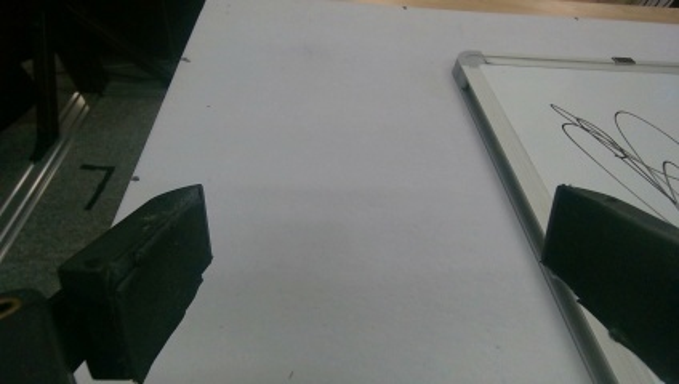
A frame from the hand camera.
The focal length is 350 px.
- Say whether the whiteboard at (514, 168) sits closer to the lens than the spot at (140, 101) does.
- Yes.
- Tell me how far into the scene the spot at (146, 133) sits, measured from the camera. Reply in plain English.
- From where the picture was taken, the spot at (146, 133) is about 111.2 centimetres away.
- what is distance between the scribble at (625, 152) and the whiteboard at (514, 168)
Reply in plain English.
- In the real scene, the scribble at (625, 152) and the whiteboard at (514, 168) are separated by 8.9 centimetres, point to point.
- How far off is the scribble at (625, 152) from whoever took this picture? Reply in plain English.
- From the lens, the scribble at (625, 152) is about 22.9 centimetres away.
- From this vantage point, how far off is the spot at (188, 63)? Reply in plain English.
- The depth of the spot at (188, 63) is 26.6 centimetres.
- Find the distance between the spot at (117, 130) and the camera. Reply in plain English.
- The camera is separated from the spot at (117, 130) by 111.2 centimetres.
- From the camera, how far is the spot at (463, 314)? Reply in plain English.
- From the lens, the spot at (463, 314) is about 15.6 centimetres away.
